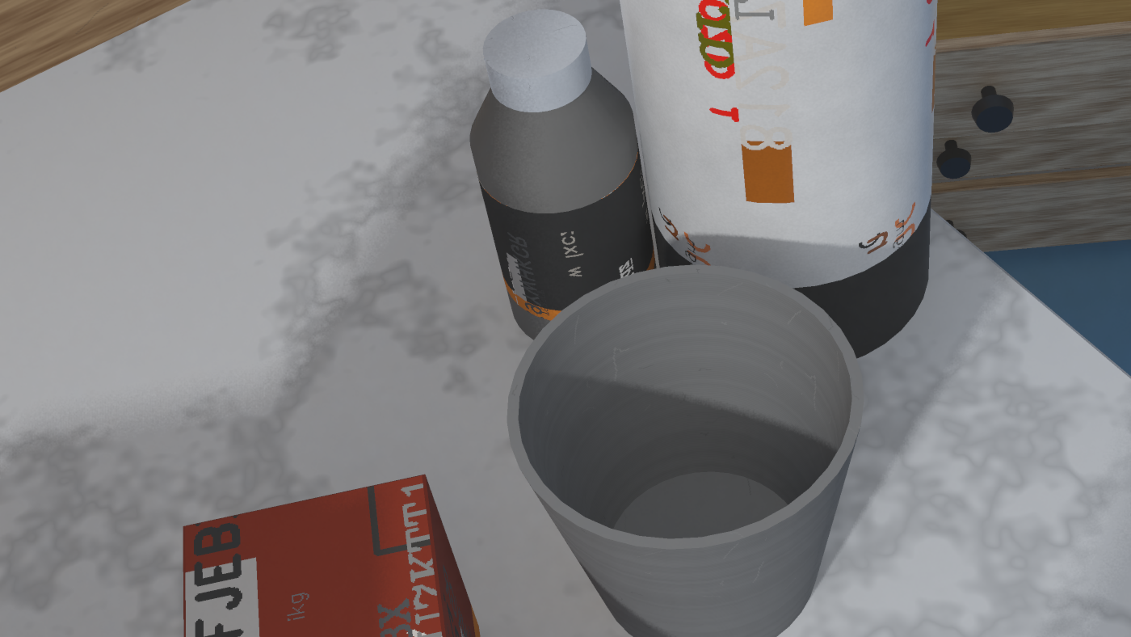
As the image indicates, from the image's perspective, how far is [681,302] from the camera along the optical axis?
0.469 meters

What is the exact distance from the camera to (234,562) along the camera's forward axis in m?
0.422

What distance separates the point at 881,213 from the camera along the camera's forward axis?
490 mm

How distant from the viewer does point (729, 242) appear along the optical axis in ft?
1.626

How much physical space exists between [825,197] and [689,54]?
0.062 m

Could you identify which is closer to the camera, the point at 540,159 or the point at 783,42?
the point at 783,42

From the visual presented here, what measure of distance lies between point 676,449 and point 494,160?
0.101m

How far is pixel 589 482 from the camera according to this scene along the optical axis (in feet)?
1.590

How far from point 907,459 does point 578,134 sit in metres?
0.138

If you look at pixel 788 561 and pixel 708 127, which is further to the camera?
pixel 708 127

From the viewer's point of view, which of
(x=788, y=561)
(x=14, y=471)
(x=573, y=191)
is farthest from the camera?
(x=14, y=471)

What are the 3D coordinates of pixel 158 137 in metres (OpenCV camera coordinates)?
(-0.157, -0.070, 0.652)

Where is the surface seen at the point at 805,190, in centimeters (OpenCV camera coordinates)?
(6.7, -3.6, 47.3)

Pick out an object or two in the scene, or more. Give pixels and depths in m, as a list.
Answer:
- bottle [557,168]: 0.493 m

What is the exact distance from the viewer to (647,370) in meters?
0.482

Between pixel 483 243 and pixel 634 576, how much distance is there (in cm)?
19.2

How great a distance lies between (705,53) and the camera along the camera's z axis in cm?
44.2

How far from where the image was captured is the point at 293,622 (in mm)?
408
